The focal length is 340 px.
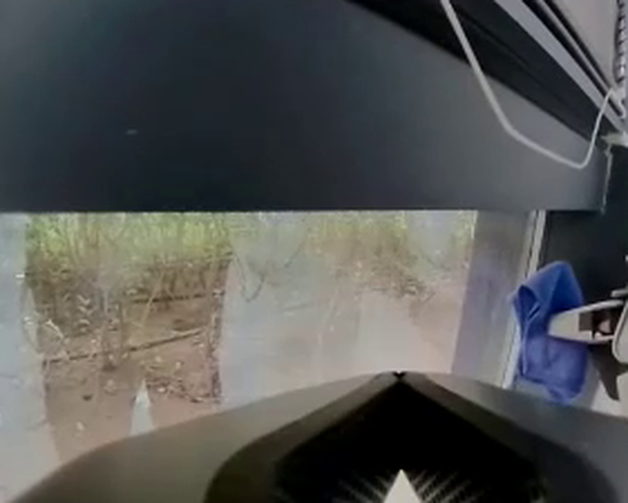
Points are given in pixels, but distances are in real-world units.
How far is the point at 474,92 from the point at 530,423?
12.7cm

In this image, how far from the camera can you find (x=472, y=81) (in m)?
0.121

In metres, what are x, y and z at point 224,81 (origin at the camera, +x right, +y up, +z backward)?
(-0.022, 0.039, -0.075)

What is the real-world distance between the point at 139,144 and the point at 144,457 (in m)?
0.067

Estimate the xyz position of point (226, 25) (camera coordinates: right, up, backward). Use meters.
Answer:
(-0.022, 0.051, -0.070)

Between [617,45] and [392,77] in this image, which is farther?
[617,45]

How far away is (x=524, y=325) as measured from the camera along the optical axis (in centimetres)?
32.4

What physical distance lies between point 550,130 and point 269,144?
0.191 m

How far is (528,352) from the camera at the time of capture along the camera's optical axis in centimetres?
31.4

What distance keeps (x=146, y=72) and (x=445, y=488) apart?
13.1 cm

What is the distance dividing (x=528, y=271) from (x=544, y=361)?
139mm

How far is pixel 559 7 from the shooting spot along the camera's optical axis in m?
0.130

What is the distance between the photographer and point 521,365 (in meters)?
0.322

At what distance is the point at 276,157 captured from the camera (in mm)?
88

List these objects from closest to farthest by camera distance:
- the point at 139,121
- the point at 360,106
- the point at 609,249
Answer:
1. the point at 139,121
2. the point at 360,106
3. the point at 609,249

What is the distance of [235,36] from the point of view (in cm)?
7.2

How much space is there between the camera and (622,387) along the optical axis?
0.652ft

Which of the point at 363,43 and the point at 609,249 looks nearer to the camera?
the point at 363,43

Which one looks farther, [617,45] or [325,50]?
[617,45]

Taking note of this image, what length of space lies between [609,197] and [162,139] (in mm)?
431

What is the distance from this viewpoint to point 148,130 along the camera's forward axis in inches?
2.79

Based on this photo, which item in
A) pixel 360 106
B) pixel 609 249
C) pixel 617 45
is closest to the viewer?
pixel 360 106

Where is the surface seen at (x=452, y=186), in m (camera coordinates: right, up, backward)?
(0.057, 0.027, -0.130)
